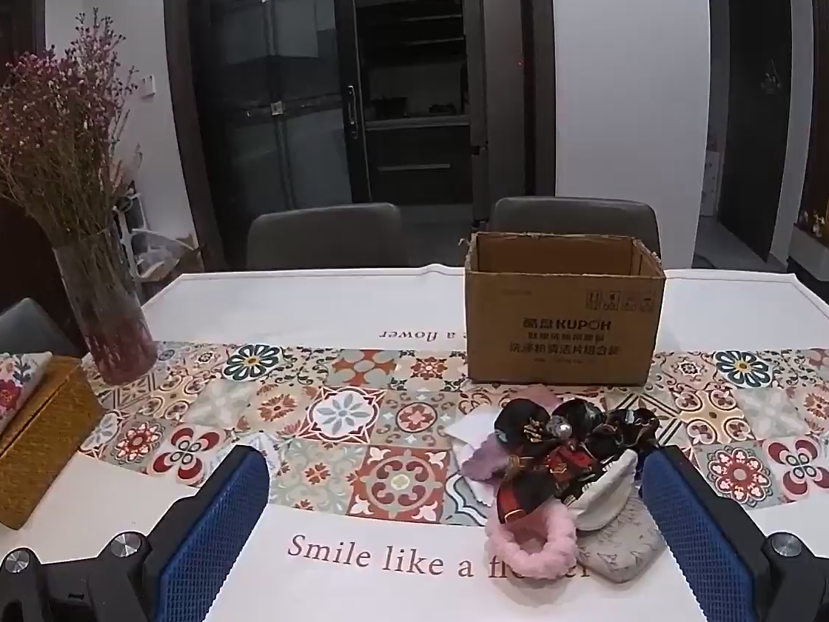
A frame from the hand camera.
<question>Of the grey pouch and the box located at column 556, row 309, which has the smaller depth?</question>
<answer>the grey pouch</answer>
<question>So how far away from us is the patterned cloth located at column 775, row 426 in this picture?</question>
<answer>453 millimetres</answer>
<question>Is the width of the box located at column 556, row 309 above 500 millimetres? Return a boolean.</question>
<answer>false</answer>
